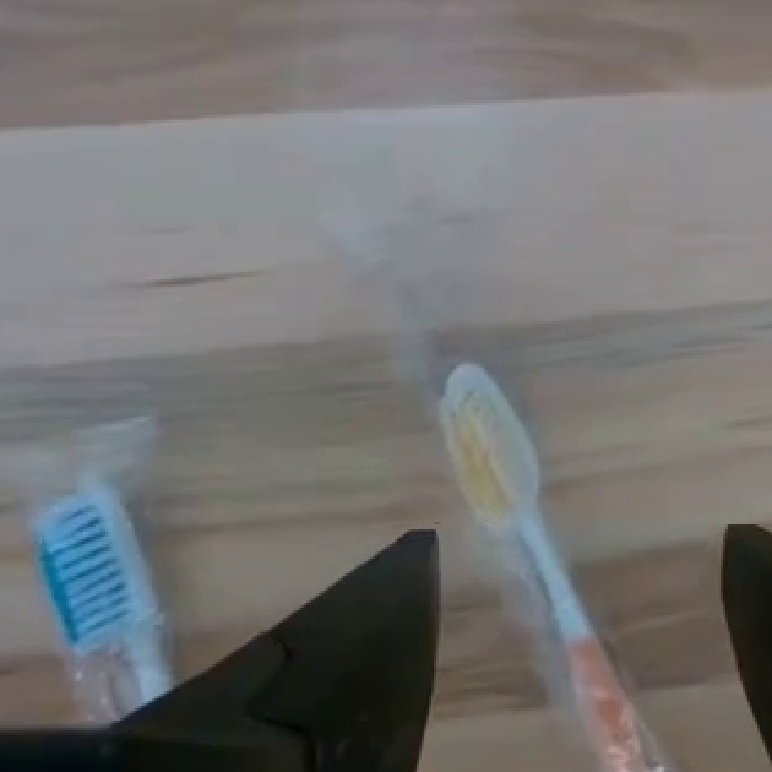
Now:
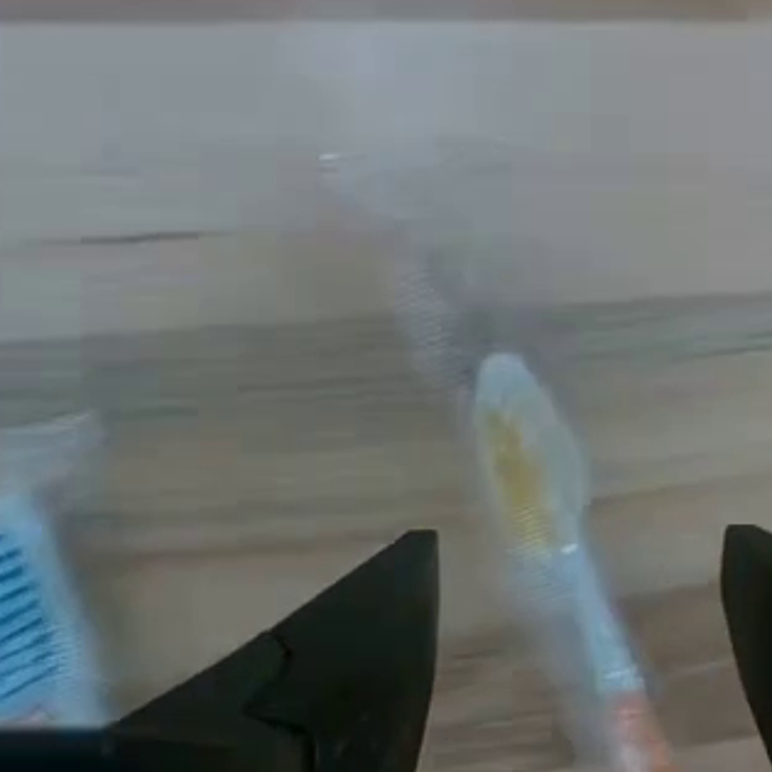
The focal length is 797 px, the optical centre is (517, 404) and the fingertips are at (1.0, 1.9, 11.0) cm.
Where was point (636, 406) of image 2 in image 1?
[582, 405]
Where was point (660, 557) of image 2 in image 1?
[613, 529]
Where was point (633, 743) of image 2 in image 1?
[596, 694]
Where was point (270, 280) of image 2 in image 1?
[288, 310]
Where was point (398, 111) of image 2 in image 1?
[386, 178]
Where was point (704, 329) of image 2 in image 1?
[637, 340]
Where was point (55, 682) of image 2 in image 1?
[126, 621]
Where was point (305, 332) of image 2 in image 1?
[313, 349]
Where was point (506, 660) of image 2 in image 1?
[487, 613]
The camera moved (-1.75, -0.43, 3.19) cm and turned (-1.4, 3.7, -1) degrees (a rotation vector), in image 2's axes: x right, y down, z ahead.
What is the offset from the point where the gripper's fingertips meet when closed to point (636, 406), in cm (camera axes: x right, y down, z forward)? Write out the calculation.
In image 1: (582, 405)
Lens distortion: small
With the camera's turn undone = (582, 405) rotated by (1.4, -3.7, 1) degrees = (531, 386)
Disparity in x = 531 − 636 = -105 px
Pixels from centre = 531 − 517 = 14 px
Depth = (focal length × move right − pixels from centre × move ahead) / disparity = (797 × (-1.75) − 14 × 3.19) / (-105) = (-1394.75 − 44.66) / (-105) = -1439.41 / (-105) = 13.7 cm
Right of the camera = (x − centre x) × depth / focal length = (636 − 517) × 13.7 / 797 = 2.0 cm
Down from the camera = (y − centre y) × depth / focal length = (406 − 404) × 13.7 / 797 = 0.0 cm
From the fingertips = (right, down, depth) − fingertips = (2.0, 0.0, 13.7) − (1.0, 1.9, 11.0) = (1.0, -1.9, 2.7) cm
Is that point where the fingertips would close? no
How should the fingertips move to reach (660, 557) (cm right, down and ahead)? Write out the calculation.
In image 1: (613, 529)
Lens distortion: small
With the camera's turn undone = (613, 529) rotated by (1.4, -3.7, 1) degrees = (559, 510)
Disparity in x = 559 − 660 = -101 px
Pixels from centre = 559 − 517 = 42 px
Depth = (focal length × move right − pixels from centre × move ahead) / disparity = (797 × (-1.75) − 42 × 3.19) / (-101) = (-1394.75 − 133.98) / (-101) = -1528.73 / (-101) = 15.1 cm
Right of the camera = (x − centre x) × depth / focal length = (660 − 517) × 15.1 / 797 = 2.7 cm
Down from the camera = (y − centre y) × depth / focal length = (557 − 404) × 15.1 / 797 = 2.9 cm
From the fingertips = (right, down, depth) − fingertips = (2.7, 2.9, 15.1) − (1.0, 1.9, 11.0) = (1.7, 1.0, 4.1) cm
Is that point where the fingertips would close? no
